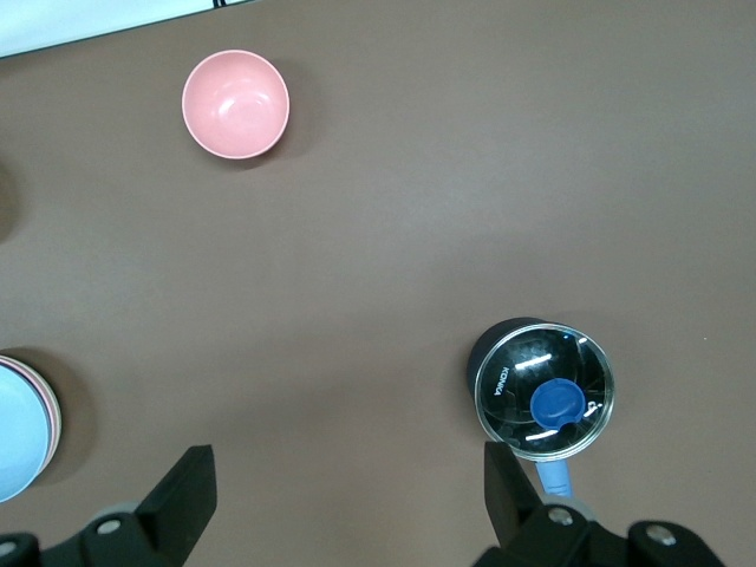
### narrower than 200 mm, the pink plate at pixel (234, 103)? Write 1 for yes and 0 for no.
1

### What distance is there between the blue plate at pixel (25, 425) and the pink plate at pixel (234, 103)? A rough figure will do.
about 535 mm

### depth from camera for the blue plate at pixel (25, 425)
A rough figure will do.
about 635 mm

